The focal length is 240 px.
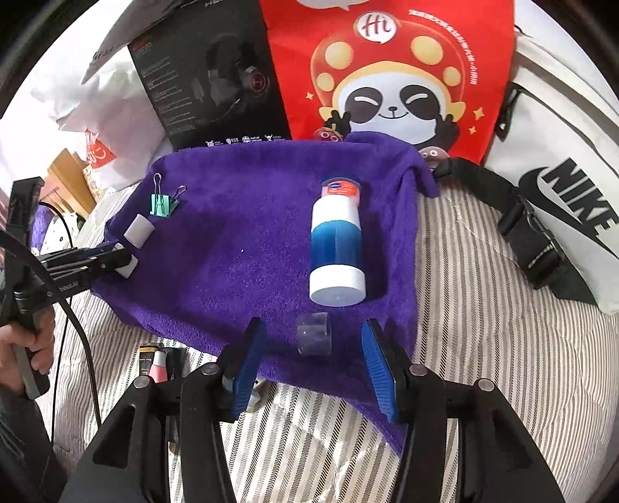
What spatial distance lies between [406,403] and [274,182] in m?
0.232

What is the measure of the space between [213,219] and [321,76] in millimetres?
181

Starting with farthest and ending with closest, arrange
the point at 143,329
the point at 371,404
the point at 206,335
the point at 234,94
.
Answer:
the point at 234,94 → the point at 143,329 → the point at 206,335 → the point at 371,404

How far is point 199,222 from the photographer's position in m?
0.231

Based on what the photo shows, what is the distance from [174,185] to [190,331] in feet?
0.769

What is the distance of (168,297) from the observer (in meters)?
0.188

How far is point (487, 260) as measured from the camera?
0.170 meters

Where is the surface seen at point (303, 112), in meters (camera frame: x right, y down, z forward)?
(-0.012, -0.160, 0.217)

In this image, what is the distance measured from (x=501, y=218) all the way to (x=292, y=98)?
24.4 centimetres

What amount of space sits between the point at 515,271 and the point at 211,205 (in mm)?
317

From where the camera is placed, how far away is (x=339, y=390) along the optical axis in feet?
0.361

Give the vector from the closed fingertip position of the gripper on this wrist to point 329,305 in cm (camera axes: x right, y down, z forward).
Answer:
(0.9, -0.8, 3.0)

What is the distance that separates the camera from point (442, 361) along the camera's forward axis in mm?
137

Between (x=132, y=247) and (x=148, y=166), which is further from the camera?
(x=148, y=166)

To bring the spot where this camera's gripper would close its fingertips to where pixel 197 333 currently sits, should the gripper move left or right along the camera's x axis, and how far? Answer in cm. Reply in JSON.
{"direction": "left", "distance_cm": 7.5}

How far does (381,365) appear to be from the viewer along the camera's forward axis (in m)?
0.084

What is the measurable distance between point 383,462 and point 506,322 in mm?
140

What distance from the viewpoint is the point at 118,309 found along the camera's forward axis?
0.520 feet

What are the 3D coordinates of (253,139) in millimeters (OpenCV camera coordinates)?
(-81, -164, 279)

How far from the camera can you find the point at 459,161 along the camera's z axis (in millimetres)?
197

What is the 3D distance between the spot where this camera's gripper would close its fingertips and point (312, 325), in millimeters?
6

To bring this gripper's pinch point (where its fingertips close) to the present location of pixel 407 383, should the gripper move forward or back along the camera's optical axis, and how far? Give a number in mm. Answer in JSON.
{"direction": "back", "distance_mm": 58}

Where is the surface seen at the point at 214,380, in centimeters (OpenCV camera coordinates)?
(-3.4, 4.0, 6.9)

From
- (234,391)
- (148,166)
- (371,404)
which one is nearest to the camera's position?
(234,391)

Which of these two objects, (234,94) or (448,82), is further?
(234,94)

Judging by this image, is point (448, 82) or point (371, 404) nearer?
point (371, 404)

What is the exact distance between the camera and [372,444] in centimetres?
11.6
